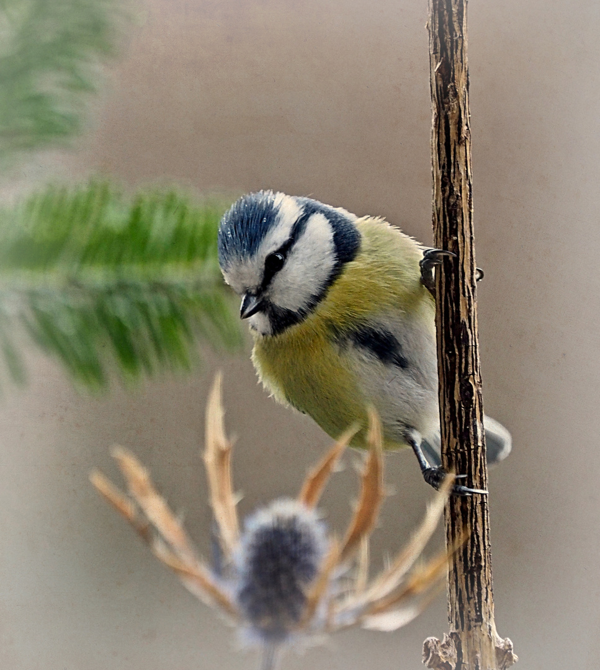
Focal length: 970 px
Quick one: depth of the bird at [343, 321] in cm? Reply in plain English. Close to 22.2 cm.
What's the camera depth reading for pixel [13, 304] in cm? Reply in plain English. 16.1 cm from the camera.
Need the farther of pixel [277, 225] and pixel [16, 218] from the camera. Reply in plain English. Pixel [277, 225], I'd say.
